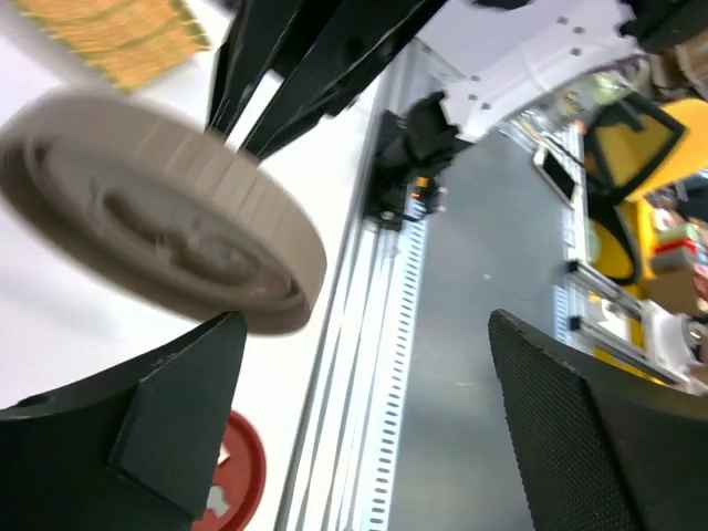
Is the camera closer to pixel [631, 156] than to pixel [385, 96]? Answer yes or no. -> No.
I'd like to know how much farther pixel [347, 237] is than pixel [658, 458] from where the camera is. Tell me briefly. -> Roughly 517 mm farther from the camera.
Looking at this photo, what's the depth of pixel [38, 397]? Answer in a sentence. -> Pixel [38, 397] sits about 77 mm away.
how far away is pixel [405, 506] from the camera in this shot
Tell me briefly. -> Close to 518 mm.
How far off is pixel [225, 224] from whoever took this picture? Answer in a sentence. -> Its depth is about 115 mm.
